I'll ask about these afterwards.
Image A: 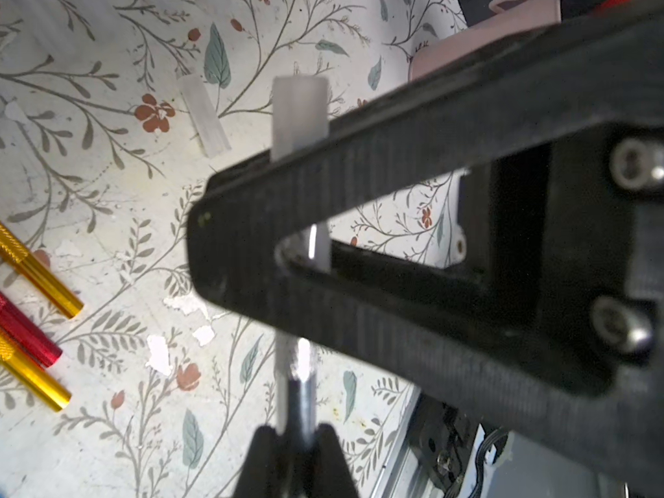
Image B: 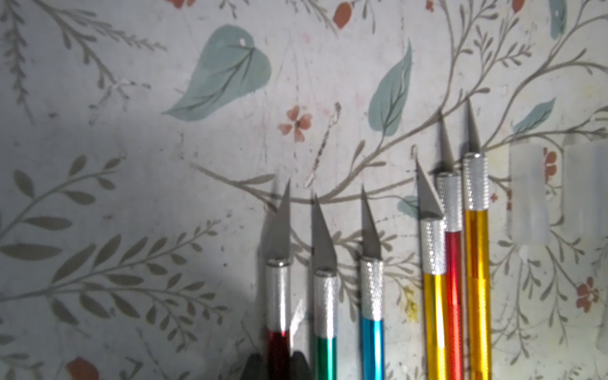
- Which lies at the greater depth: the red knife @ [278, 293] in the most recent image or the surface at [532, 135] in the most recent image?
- The surface at [532, 135] in the most recent image.
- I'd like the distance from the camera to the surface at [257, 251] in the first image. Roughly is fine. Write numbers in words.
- Seven centimetres.
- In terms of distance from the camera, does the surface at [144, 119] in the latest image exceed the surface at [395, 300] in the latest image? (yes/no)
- No.
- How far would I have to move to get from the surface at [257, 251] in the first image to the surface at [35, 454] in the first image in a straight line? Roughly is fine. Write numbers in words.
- Fifteen centimetres.
